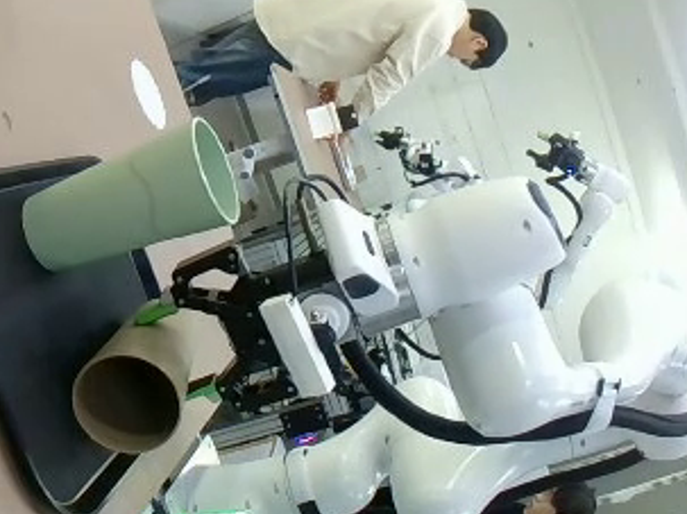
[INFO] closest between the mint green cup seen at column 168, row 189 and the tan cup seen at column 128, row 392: the mint green cup
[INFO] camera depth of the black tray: 60.8 cm
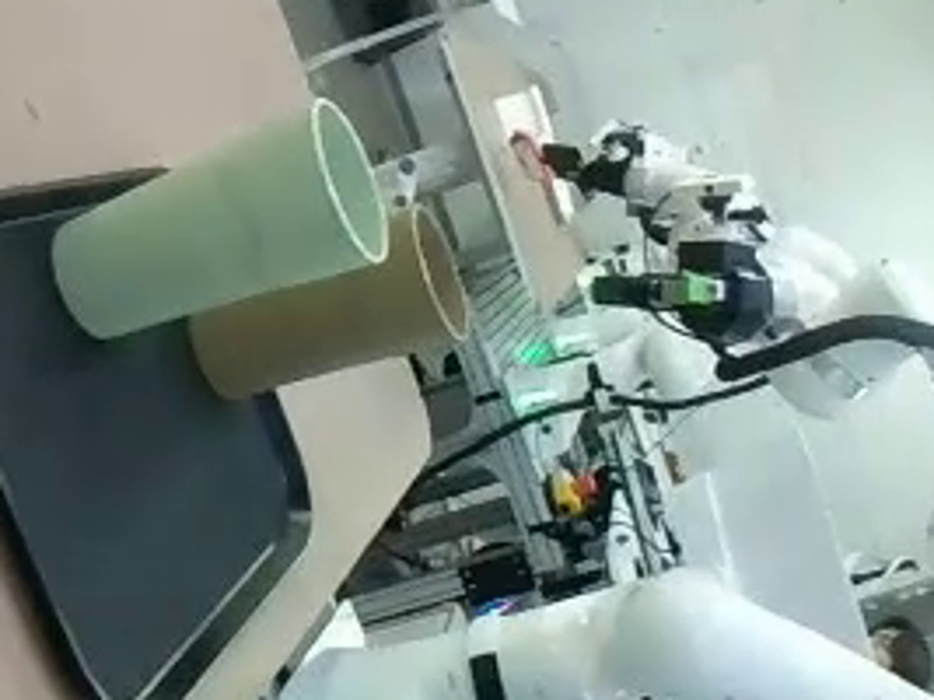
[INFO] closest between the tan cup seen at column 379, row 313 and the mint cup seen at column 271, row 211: the mint cup
